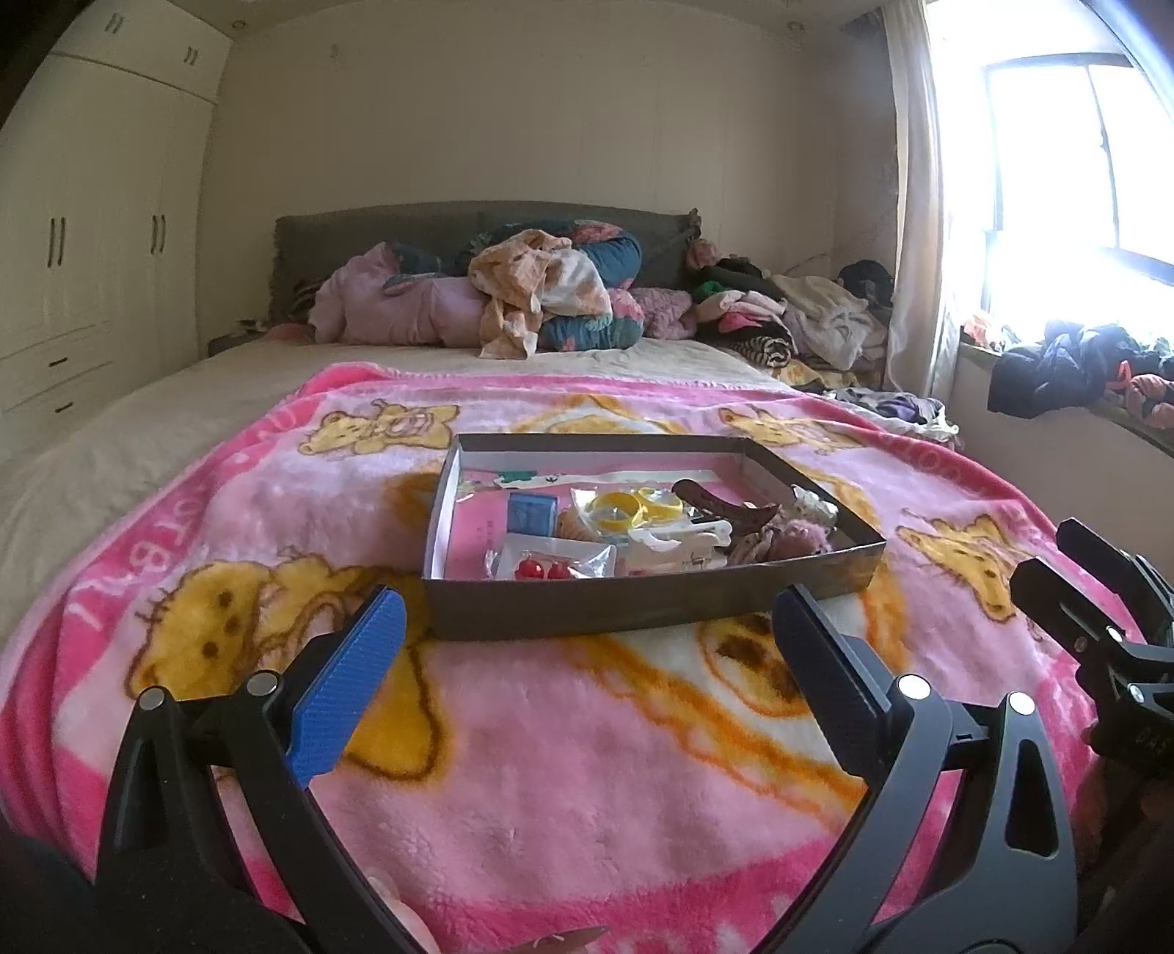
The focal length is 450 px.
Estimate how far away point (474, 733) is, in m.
0.169
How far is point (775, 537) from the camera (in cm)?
28.9
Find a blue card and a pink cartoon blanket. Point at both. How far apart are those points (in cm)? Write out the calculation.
Blue card: pixel (533, 512), depth: about 27.9 cm
Pink cartoon blanket: pixel (551, 771), depth: about 15.7 cm
Offset across the image: about 10.0 cm
Depth offset = 27.9 - 15.7 = 12.2 cm
Total distance = sqrt(offset across the image^2 + depth offset^2) = sqrt(10.0^2 + 12.2^2) = 15.8 cm
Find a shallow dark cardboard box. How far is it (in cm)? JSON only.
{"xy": [623, 606], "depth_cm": 22.8}
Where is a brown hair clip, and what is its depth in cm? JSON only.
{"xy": [722, 503], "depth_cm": 33.3}
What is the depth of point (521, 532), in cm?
28.2
